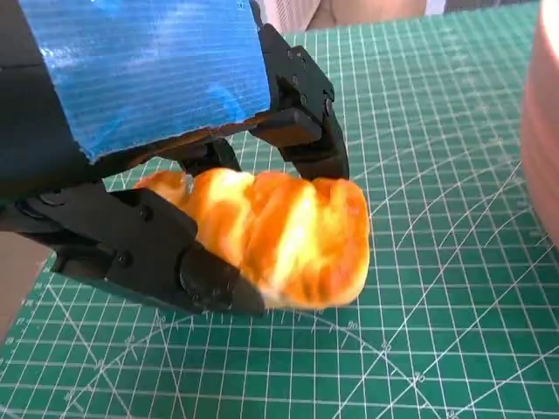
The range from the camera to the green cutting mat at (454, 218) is 17.3 cm.
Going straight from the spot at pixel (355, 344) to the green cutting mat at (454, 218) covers 8.3 cm.
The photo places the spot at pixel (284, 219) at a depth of 12.6 cm.
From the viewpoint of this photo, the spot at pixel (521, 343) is 13.5 cm away.
